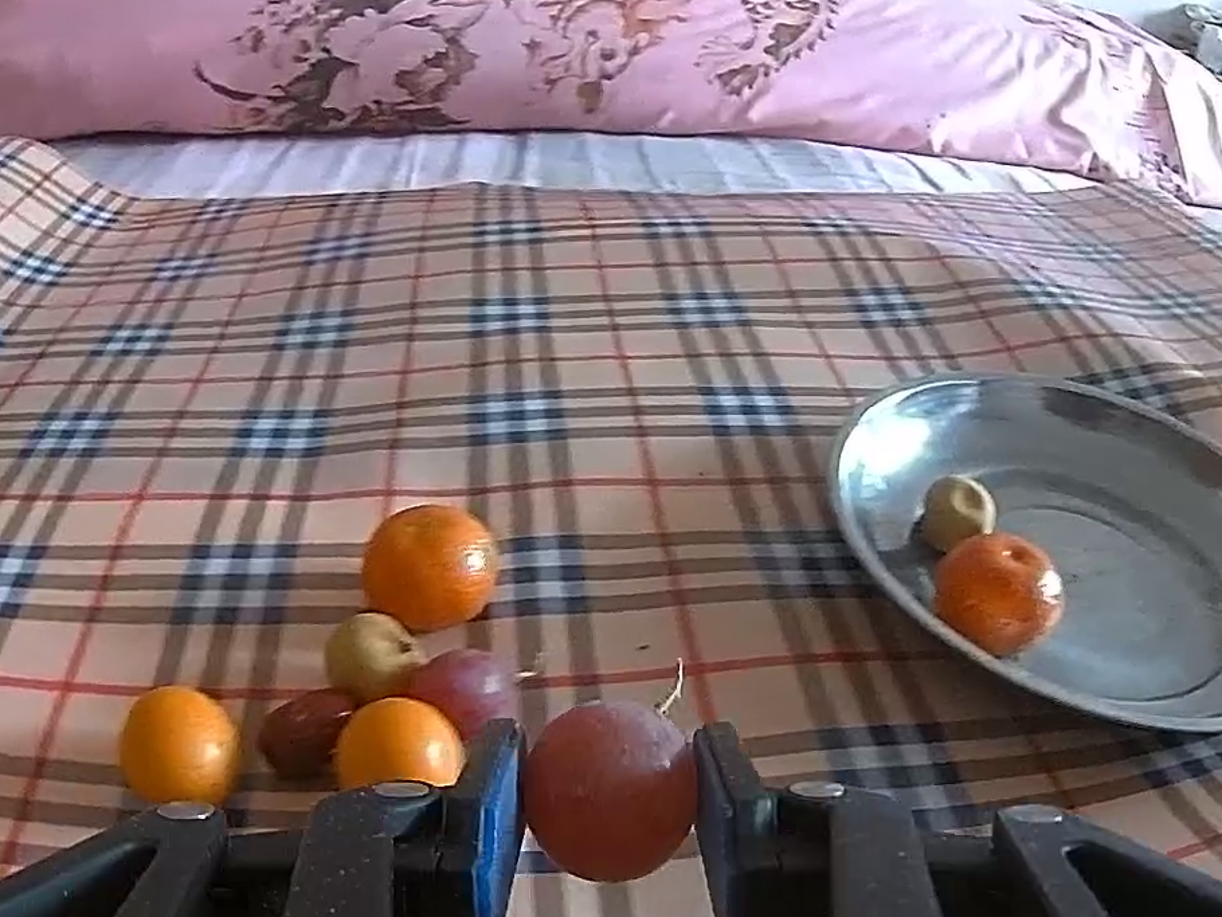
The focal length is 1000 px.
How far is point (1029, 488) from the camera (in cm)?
39.7
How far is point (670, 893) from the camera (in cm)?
23.3
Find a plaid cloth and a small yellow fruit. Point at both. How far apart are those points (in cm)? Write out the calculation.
Plaid cloth: at (38, 445), depth ≈ 38.0 cm
Small yellow fruit: at (373, 657), depth ≈ 27.2 cm
Offset in the image plane ≈ 19.6 cm
Depth offset = 38.0 - 27.2 = 10.8 cm
Total distance = √(offset in the image plane² + depth offset²) = √(19.6² + 10.8²) = 22.4 cm
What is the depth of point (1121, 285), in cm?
56.1
